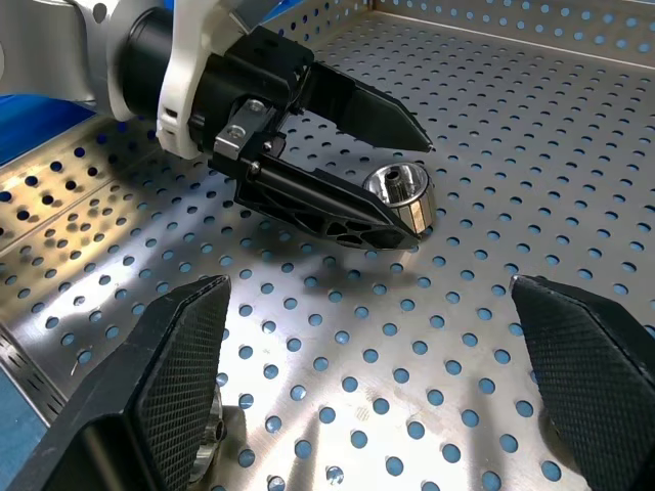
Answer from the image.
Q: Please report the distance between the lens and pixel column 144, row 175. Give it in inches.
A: The depth is 10.4 inches.
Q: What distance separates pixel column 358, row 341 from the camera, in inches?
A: 7.1 inches, roughly.
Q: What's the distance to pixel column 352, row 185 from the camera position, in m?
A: Pixel column 352, row 185 sits about 0.165 metres away.
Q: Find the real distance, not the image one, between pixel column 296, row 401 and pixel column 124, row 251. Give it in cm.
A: Estimated: 13.2 centimetres.
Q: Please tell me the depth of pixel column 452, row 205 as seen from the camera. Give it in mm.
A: Roughly 224 millimetres from the viewpoint.
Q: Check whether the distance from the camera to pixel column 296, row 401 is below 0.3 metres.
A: yes
